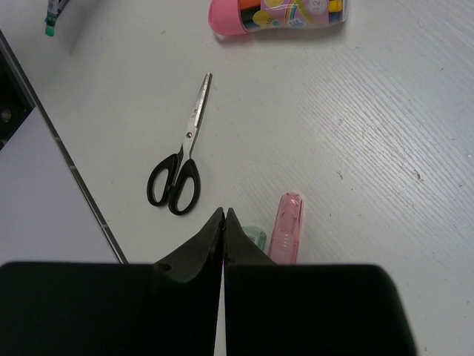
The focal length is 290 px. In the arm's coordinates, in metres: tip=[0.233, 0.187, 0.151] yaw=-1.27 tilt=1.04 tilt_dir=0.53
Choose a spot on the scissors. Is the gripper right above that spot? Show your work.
Scissors: pixel (180, 166)
Spot straight below the gripper: (280, 214)
Gap right in the picture: about -0.113 m
Gap up in the picture: about 0.051 m
Picture right, in the arm's axes = (cos(yaw), sin(yaw)) = (cos(-1.27), sin(-1.27)) = (0.296, -0.955)
Picture up, in the arm's axes = (-sin(yaw), cos(yaw)) = (0.955, 0.296)
Move = gap right * picture right + gap up * picture up = -0.113 * (0.296, -0.955) + 0.051 * (0.955, 0.296) = (0.015, 0.123) m
Target = tip + move = (0.233, 0.187) + (0.015, 0.123) = (0.248, 0.310) m
Distance to move = sqrt(0.015^2 + 0.123^2) = 0.124 m
Lined up (within 0.02 m)? 0.124 >= 0.02, so no
